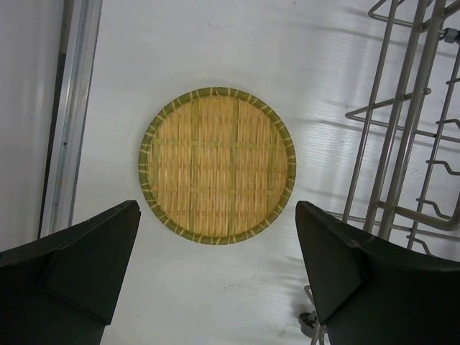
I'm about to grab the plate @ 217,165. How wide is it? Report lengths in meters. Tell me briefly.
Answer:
Looks like 0.176 m.
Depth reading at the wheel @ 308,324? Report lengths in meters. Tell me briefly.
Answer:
Close to 0.334 m.
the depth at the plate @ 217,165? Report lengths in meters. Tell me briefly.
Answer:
0.328 m, roughly.
